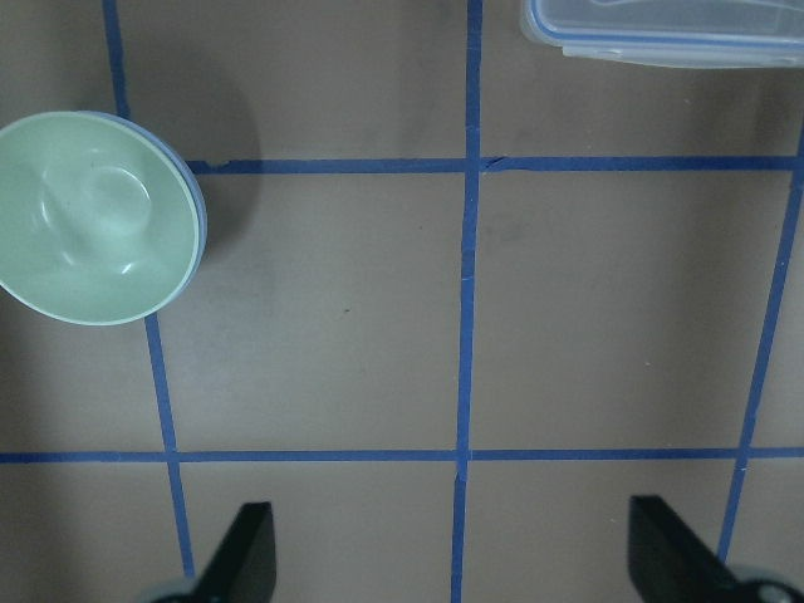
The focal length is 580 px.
Q1. Which way, up or down in its own camera frame, should the end effector shift to point directly at the green bowl at 104,219?
[A] down [B] up
A1. B

Q2. How far away along the pointing direction is the green bowl at 104,219 from the gripper fingertips?
[A] 596 millimetres [B] 272 millimetres [C] 1307 millimetres
A2. B

Q3. Could you work out how far sideways the hand must move to line up with the green bowl at 104,219?
[A] 229 millimetres to the right [B] 229 millimetres to the left
A3. B

